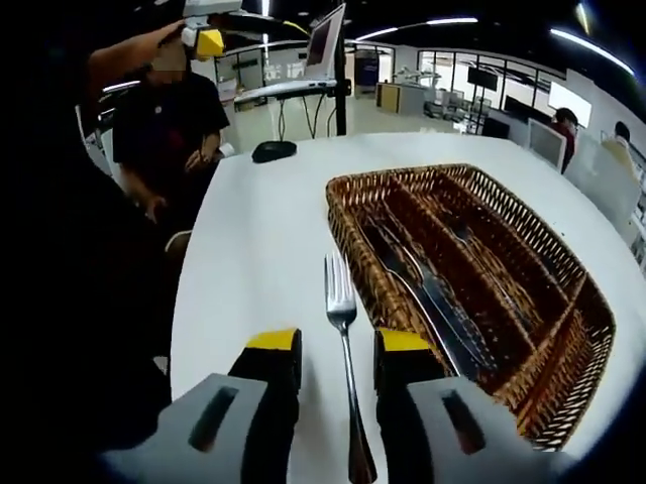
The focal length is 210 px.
The distance between the camera and the tray at [348, 237] comes out to 182 millimetres.
A straight line from the fork at [341, 292] to the stand at [341, 89] would be 665 millimetres long.
Seen from the camera, the fork at [341, 292] lies at a depth of 180 millimetres.
For pixel [263, 379] versus pixel [260, 199], the deeper object is pixel [260, 199].
Seen from the camera, the stand at [341, 89] lies further off than the black mouse at [273, 151] by about 169 millimetres.
The depth of pixel [244, 79] exceeds that of pixel [280, 343] by 4710 millimetres.
The distance from the black mouse at [273, 151] to the tray at [348, 237] is 325 millimetres.
